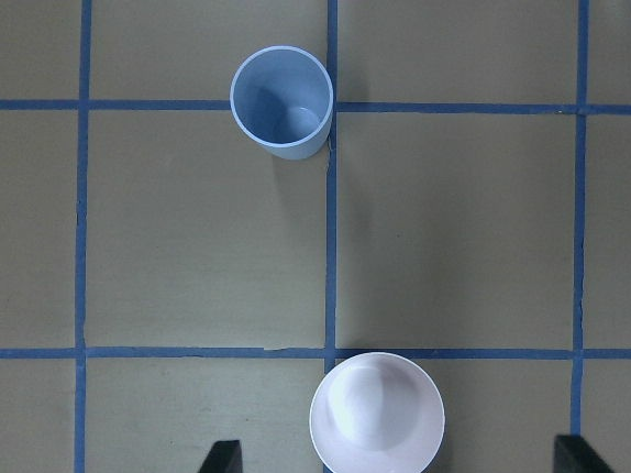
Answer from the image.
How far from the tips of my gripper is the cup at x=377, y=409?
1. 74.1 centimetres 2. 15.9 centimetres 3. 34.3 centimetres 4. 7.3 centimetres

3.

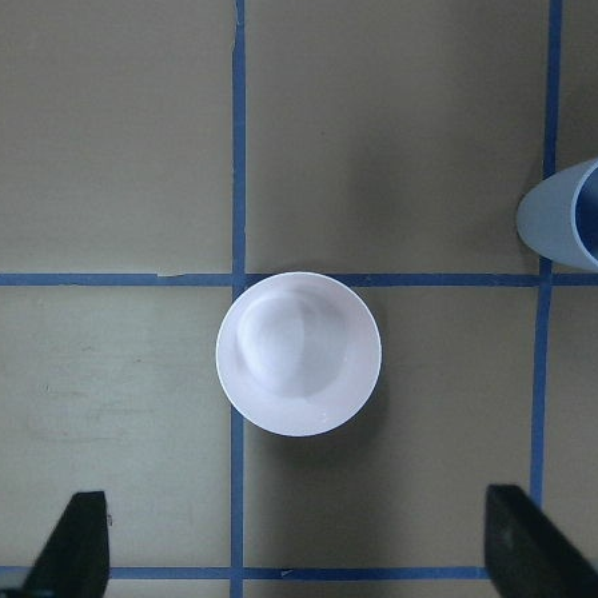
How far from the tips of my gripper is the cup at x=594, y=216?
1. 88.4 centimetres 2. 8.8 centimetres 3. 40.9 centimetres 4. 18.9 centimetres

3.

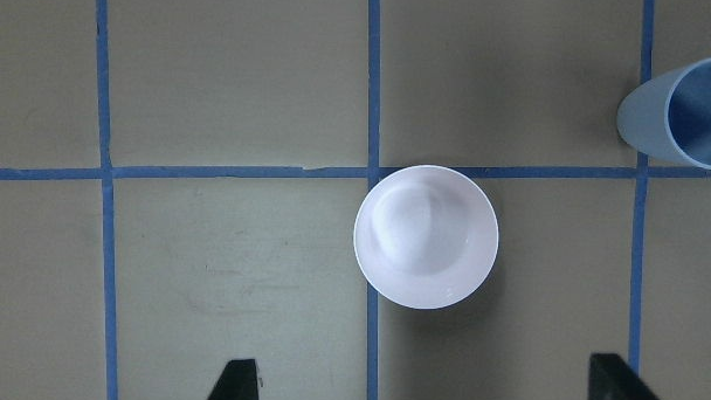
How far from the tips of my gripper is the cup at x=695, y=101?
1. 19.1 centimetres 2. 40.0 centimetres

2.

